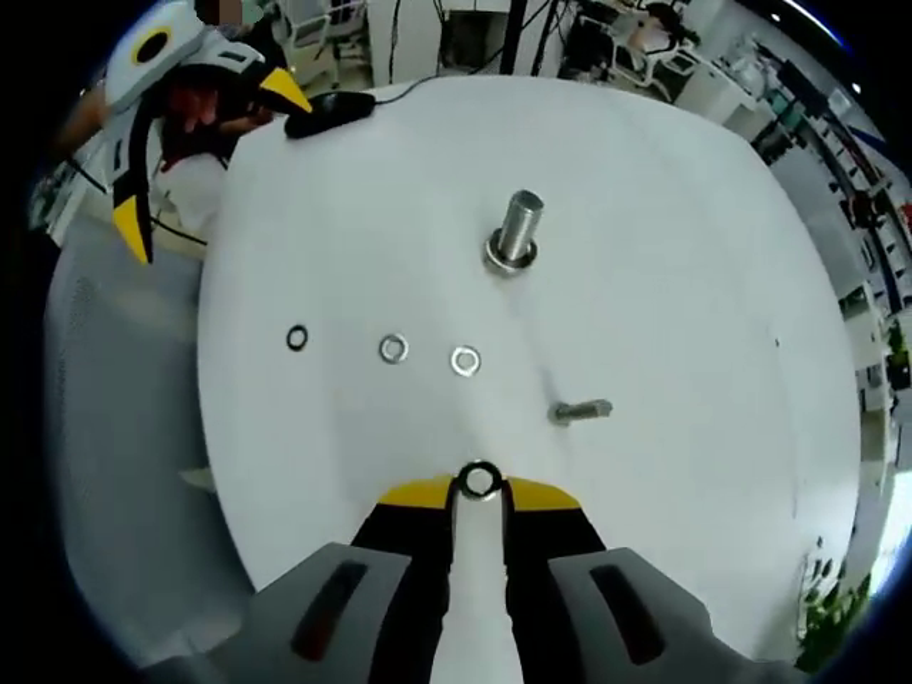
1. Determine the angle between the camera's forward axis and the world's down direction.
around 16 degrees
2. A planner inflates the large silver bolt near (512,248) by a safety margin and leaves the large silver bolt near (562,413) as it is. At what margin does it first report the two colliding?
around 9 cm
